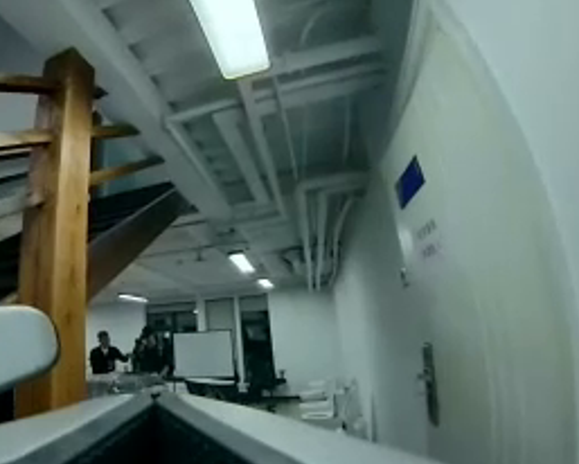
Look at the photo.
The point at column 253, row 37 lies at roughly 42.8 inches from the camera.
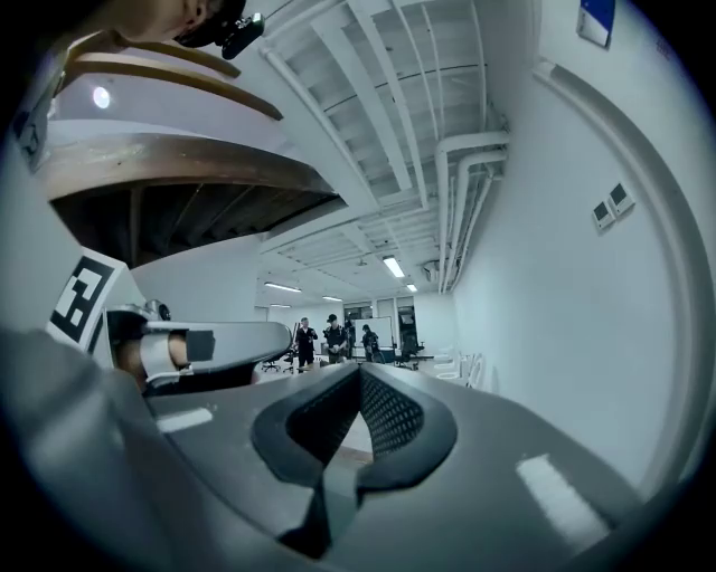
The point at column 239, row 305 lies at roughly 61.1 inches from the camera.
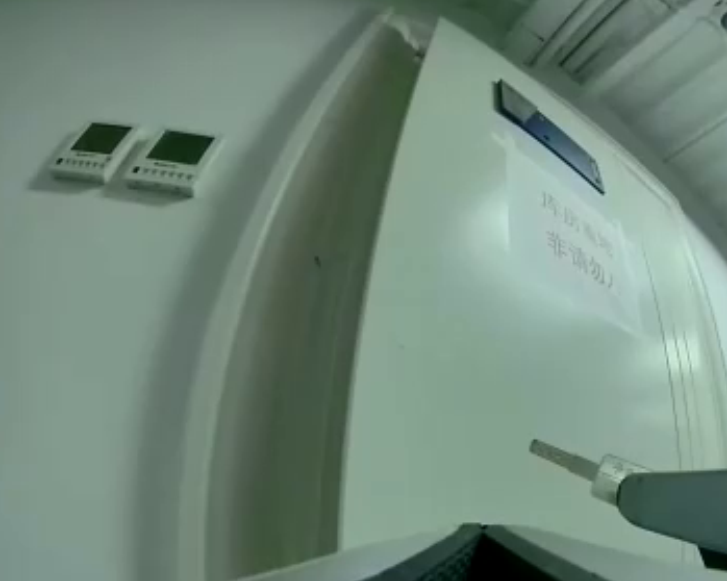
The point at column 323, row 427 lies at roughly 9.6 inches from the camera.
